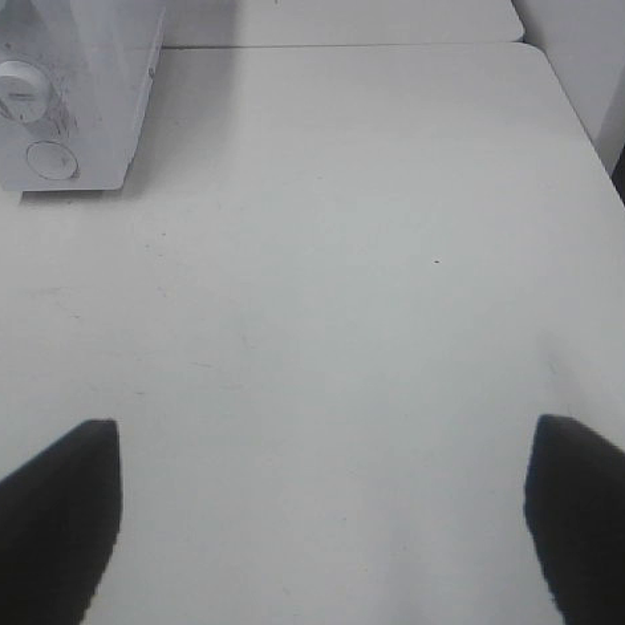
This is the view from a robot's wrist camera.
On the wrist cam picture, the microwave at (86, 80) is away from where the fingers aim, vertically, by 4.6 centimeters up.
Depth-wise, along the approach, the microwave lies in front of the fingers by 37.1 centimeters.
